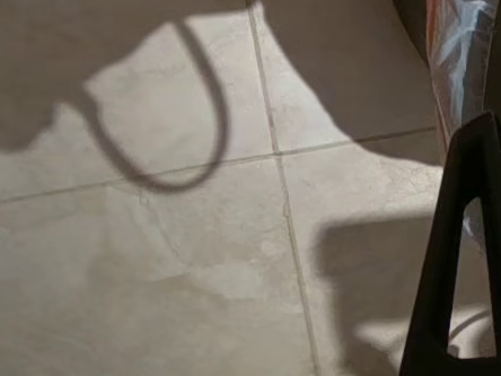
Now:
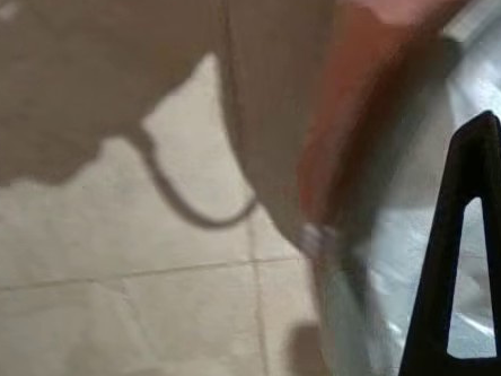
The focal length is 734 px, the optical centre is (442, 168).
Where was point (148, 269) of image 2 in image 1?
[165, 168]
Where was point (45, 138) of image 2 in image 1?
[36, 27]
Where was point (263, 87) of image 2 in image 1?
out of view
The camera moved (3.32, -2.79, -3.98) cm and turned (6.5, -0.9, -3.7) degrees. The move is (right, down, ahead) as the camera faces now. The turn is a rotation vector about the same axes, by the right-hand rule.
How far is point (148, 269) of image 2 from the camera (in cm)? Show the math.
Match in image 1: (165, 168)
Lens distortion: small
Without the rotation = (165, 168) rotated by (-6.5, 0.9, 3.7) degrees = (175, 234)
Shift in y = 234 - 269 = -35 px
Pixels from centre = 234 - 168 = 66 px
Depth = (focal length * move down - pixels from centre * move ahead) / shift = (734 * (-2.79) - 66 * (-3.98)) / (-35) = (-2047.86 - (-262.68)) / (-35) = -1785.18 / (-35) = 51.0 cm
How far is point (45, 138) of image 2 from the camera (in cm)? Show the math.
Match in image 1: (36, 27)
Lens distortion: small
Without the rotation = (36, 27) rotated by (-6.5, 0.9, 3.7) degrees = (65, 88)
Shift in y = 88 - 138 = -50 px
Pixels from centre = 88 - 168 = -80 px
Depth = (focal length * move down - pixels from centre * move ahead) / shift = (734 * (-2.79) - (-80) * (-3.98)) / (-50) = (-2047.86 - 318.4) / (-50) = -2366.26 / (-50) = 47.3 cm
